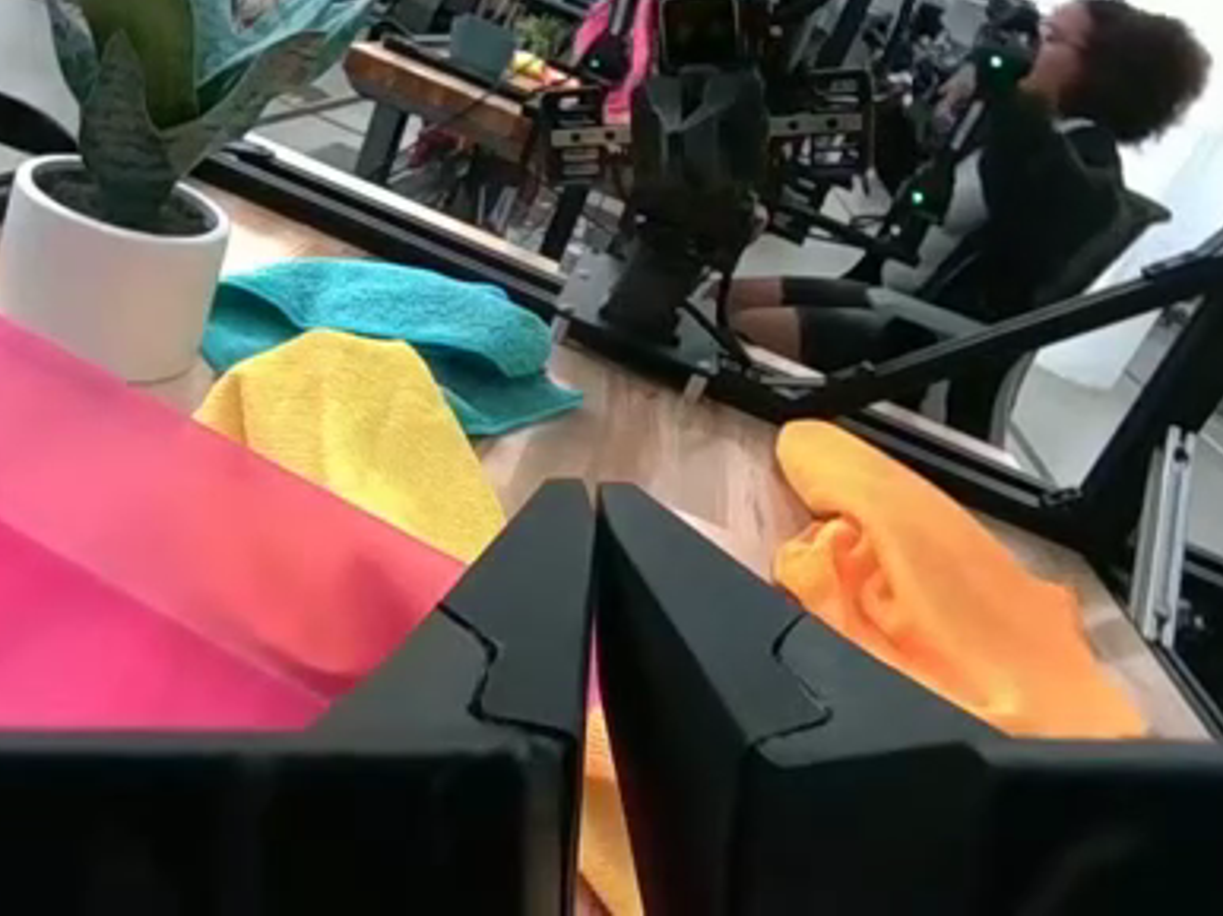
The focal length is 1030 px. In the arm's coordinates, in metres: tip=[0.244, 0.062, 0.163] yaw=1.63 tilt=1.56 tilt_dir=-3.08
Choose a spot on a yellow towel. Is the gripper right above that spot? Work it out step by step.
Yellow towel: pixel (327, 404)
Where the gripper would land: below the picture
Gap right in the picture ≈ -0.045 m
Gap up in the picture ≈ 0.263 m
Picture right, in the arm's axes = (cos(yaw), sin(yaw)) = (cos(1.63), sin(1.63)) = (-0.059, 0.998)
Picture up, in the arm's axes = (-sin(yaw), cos(yaw)) = (-0.998, -0.059)
Move = gap right × picture right + gap up × picture up = -0.045 × (-0.059, 0.998) + 0.263 × (-0.998, -0.059) = (-0.260, -0.060) m
Goal = tip + move = (0.244, 0.062) + (-0.260, -0.060) = (-0.016, 0.002) m
Length of the move = √((-0.260)² + (-0.060)²) = 0.267 m
Lined up (within 0.02 m)? 0.267 ≥ 0.02, so no
